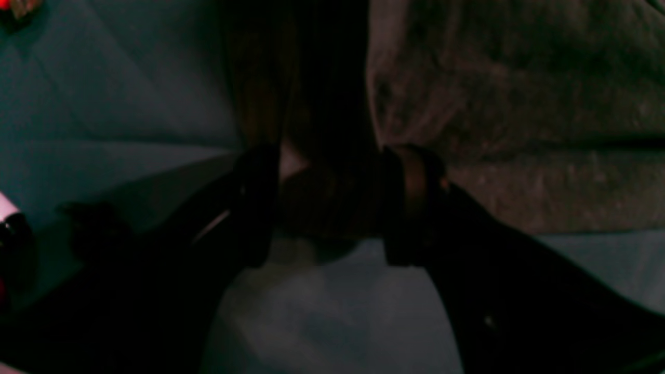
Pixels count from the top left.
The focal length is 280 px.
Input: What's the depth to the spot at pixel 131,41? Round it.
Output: 11 centimeters
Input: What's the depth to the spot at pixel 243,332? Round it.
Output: 13 centimeters
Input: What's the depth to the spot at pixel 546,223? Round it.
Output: 12 centimeters
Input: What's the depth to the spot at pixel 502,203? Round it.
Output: 12 centimeters
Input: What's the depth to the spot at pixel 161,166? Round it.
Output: 11 centimeters
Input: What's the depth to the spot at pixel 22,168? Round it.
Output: 11 centimeters
